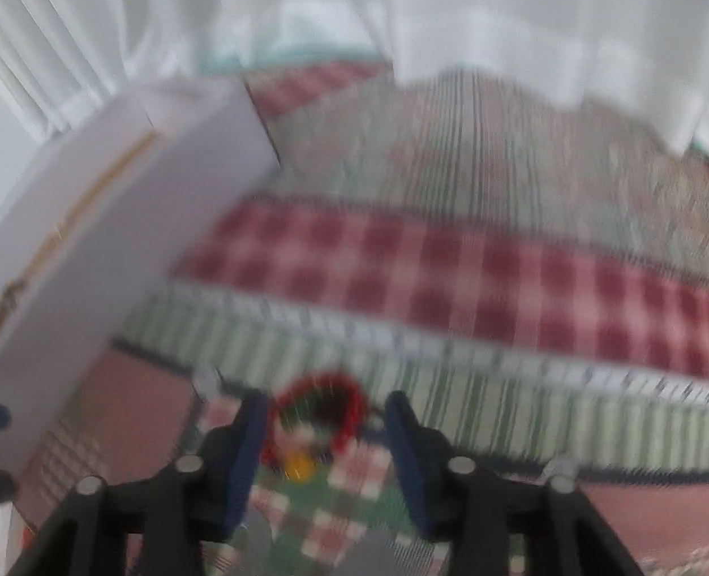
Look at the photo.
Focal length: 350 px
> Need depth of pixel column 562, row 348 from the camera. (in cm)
19.4
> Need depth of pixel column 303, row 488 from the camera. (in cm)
18.1
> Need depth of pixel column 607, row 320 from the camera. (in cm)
19.5
